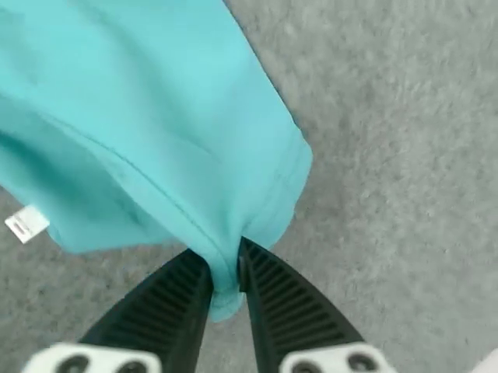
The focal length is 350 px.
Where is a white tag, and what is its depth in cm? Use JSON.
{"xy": [26, 223], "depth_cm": 19.2}
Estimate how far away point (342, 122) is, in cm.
25.3
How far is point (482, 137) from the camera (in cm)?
31.3
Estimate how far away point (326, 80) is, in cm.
23.9
